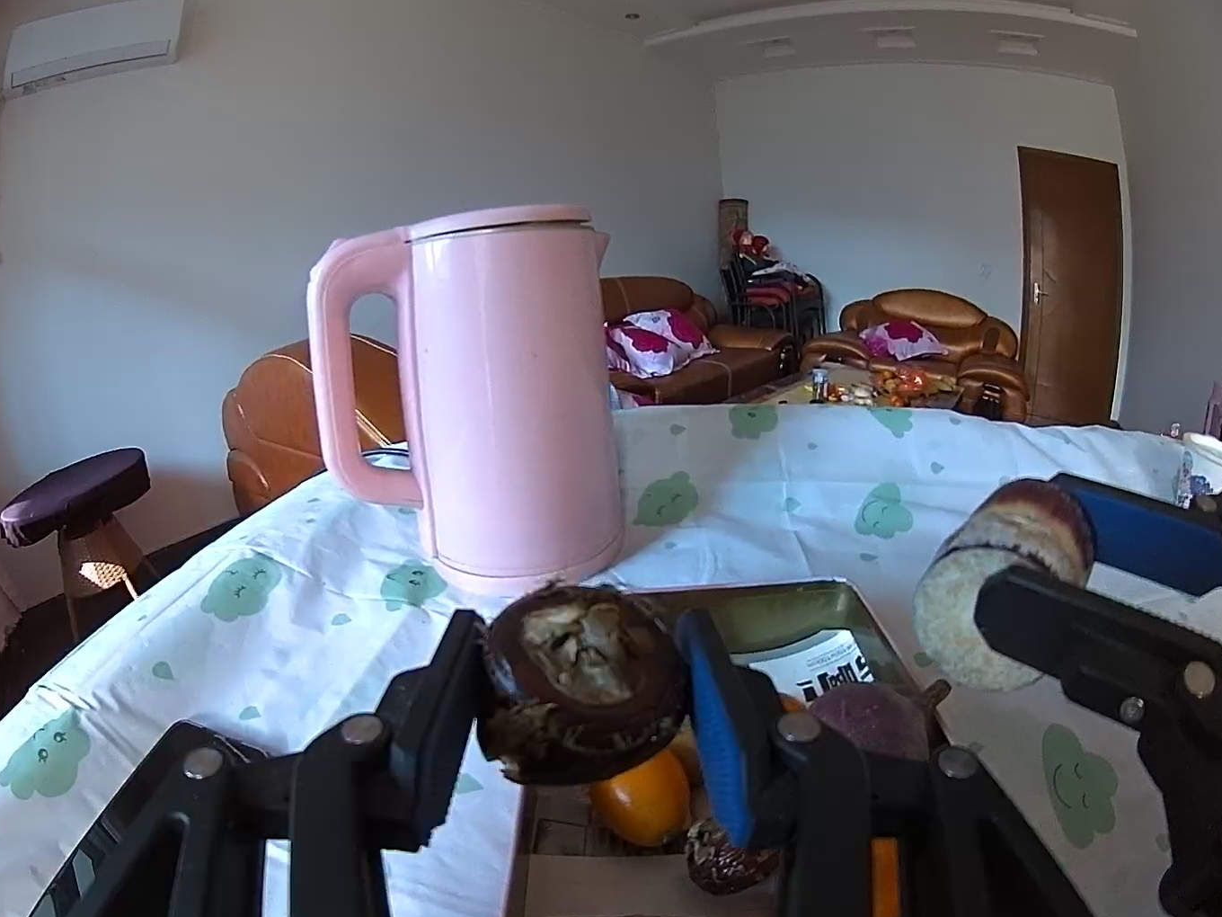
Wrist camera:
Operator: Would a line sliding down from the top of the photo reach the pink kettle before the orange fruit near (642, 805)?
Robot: Yes.
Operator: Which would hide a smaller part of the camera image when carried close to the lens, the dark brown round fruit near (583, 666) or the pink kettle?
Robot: The dark brown round fruit.
